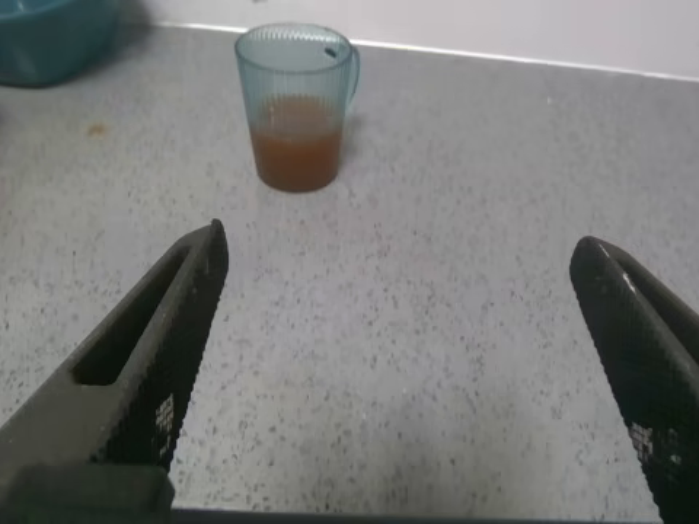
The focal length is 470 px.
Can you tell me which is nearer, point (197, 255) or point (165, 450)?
point (165, 450)

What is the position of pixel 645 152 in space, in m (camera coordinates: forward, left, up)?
(0.476, -0.303, 0.112)

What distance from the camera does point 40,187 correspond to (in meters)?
0.39

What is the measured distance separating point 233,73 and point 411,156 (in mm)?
237

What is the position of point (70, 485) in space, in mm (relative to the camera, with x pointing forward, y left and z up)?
(61, 36, -29)

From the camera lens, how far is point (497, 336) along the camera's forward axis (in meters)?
0.31

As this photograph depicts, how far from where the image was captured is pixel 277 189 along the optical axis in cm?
39.8

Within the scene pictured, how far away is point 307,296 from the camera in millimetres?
323

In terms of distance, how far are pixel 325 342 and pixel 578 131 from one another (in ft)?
1.23

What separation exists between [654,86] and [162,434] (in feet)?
2.28

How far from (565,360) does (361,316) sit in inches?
5.28

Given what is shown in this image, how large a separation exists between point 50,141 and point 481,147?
400 mm

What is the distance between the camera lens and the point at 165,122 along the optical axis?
0.46 metres

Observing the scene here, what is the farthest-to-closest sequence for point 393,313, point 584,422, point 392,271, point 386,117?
point 386,117 > point 392,271 > point 393,313 > point 584,422

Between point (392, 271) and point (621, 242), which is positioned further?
point (621, 242)

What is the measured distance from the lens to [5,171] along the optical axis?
396 millimetres

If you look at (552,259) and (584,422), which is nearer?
(584,422)

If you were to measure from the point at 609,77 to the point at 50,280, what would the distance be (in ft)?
2.12

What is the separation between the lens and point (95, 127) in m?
0.45

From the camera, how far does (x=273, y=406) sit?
0.878 feet

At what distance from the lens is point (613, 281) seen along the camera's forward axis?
0.10 metres

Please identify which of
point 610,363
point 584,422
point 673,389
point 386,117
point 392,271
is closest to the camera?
point 673,389

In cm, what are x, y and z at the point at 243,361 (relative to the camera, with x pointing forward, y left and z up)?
(28.7, 6.4, -6.0)
